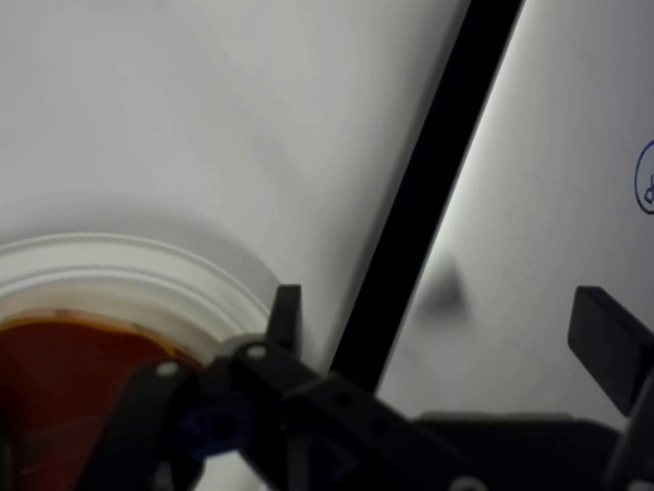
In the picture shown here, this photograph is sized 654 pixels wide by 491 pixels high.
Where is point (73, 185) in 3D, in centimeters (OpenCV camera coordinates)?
(-8.4, -2.0, 16.8)

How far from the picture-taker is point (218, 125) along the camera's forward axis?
0.18 metres

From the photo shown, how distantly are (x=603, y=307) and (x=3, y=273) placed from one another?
0.18 metres

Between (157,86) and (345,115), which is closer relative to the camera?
(157,86)

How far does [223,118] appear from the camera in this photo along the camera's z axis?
0.19 metres

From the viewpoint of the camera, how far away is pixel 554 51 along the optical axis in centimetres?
19.9

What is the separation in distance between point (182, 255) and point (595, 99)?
0.598 ft

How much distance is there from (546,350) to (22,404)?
0.20m

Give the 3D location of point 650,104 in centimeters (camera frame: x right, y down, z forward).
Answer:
(15.2, -6.6, 23.1)

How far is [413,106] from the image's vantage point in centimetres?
21.7

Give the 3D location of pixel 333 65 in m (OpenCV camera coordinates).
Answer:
(0.003, -0.072, 0.201)

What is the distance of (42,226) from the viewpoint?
0.17m

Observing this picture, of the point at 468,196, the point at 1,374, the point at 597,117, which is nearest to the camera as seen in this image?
the point at 1,374

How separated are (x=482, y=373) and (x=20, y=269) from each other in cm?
16.8

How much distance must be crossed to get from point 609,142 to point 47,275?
0.23 metres

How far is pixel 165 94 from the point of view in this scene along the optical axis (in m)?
0.18

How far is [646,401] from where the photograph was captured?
90 millimetres

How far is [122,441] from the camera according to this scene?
8.8cm

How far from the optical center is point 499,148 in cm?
19.2

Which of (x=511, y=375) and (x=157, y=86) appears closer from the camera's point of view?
(x=157, y=86)

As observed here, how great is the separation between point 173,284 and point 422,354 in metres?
0.09

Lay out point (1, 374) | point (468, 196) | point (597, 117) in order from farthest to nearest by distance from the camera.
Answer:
point (597, 117) → point (468, 196) → point (1, 374)

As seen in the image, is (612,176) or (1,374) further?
(612,176)
